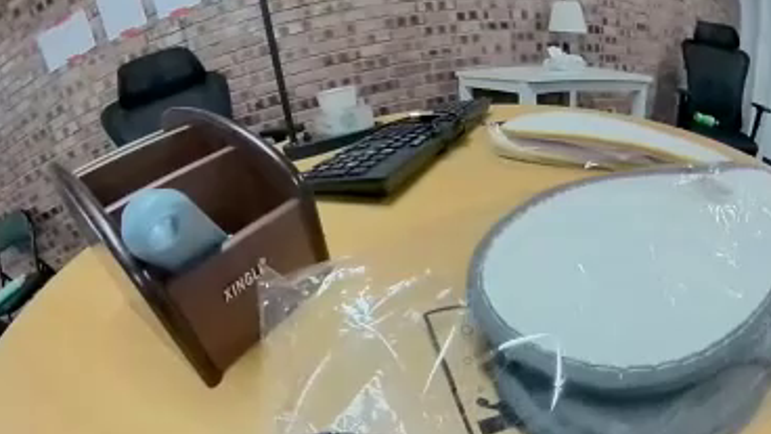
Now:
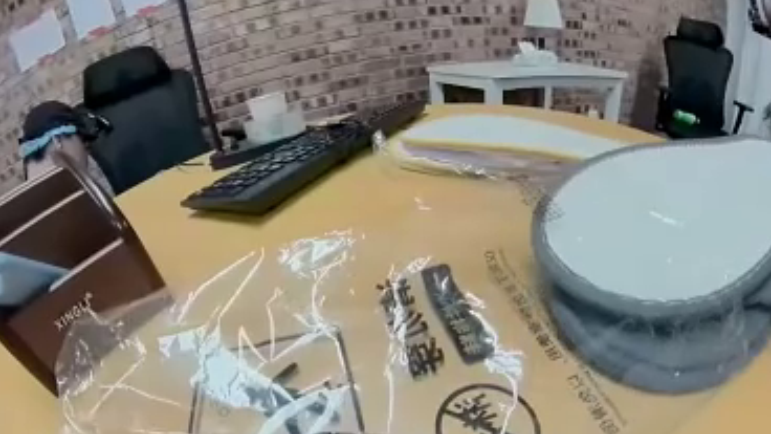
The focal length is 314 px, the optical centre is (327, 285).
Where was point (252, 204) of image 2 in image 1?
[386, 182]
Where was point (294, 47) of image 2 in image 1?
[326, 51]
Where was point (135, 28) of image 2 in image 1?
[167, 30]
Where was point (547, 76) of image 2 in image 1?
[574, 80]
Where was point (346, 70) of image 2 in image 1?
[378, 74]
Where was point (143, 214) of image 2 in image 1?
hidden
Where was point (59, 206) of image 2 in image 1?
[200, 163]
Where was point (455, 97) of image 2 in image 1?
[485, 101]
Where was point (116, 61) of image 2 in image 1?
[150, 62]
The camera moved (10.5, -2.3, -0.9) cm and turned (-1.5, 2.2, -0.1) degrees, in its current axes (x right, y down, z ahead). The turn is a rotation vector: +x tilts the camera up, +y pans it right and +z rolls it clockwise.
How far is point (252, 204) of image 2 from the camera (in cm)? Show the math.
Match in image 1: (386, 182)
Lens distortion: small
With the camera's turn undone = (386, 182) rotated by (1.5, -2.2, 0.1) degrees = (374, 174)
Shift in x = 374 - 252 = 122 px
Pixels from centre = 374 - 327 = 47 px
Depth = (focal length * move right - pixels from centre * move ahead) / shift = (314 * 10.5 - 47 * (-0.9)) / 122 = (3297 - (-42.3)) / 122 = 3339.3 / 122 = 27.4 cm
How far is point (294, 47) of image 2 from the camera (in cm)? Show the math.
Match in image 1: (326, 51)
Lens distortion: too large to triangulate
Depth ~ 128.2 cm
